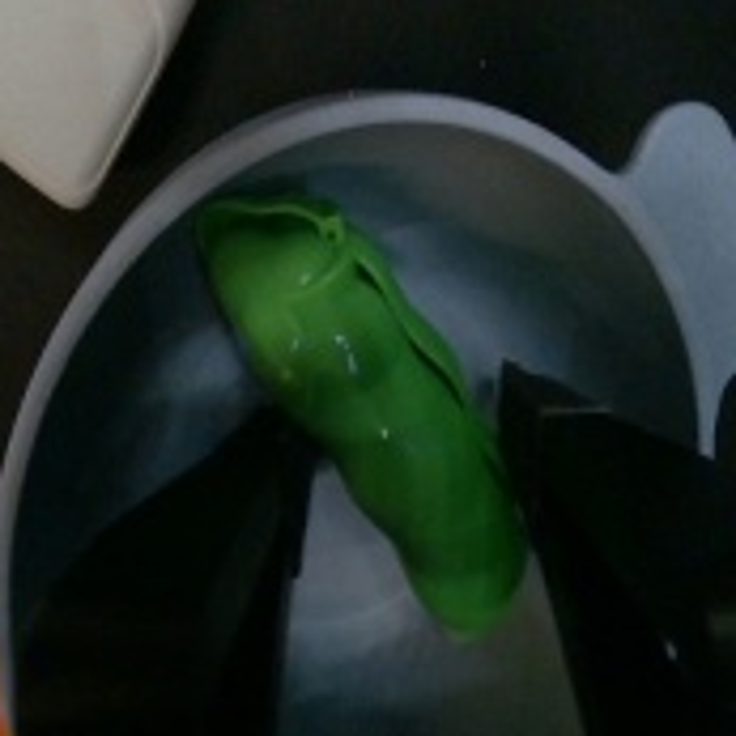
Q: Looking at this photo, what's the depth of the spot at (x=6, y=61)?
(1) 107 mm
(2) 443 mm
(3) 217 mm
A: 1
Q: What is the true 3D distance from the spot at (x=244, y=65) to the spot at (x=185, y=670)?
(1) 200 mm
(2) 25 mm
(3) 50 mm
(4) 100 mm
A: 4
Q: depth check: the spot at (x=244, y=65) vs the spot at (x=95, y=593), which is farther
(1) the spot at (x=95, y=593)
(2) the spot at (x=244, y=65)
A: 2
